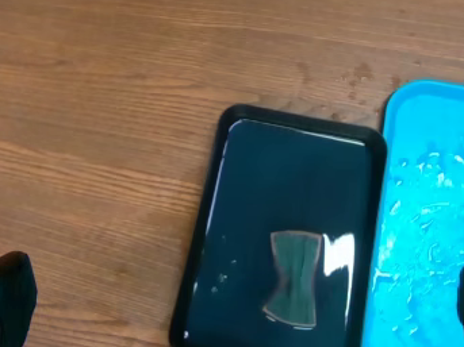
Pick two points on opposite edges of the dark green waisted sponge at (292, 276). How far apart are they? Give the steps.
Physical span ≈ 9.5 cm
Edge pixels: (289, 324), (296, 231)
Span in the image = √((296 - 289)² + (324 - 231)²) = 93 px
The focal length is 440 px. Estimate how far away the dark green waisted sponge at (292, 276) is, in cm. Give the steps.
Distance = focal length × physical span / span in the image = 440 × 9.5 / 93 = 44.9 cm
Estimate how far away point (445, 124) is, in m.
0.511
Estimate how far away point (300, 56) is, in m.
0.551
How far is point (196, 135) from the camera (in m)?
0.529
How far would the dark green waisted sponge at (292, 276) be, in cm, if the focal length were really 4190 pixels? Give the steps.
Distance = focal length × physical span / span in the image = 4190 × 9.5 / 93 = 428.0 cm
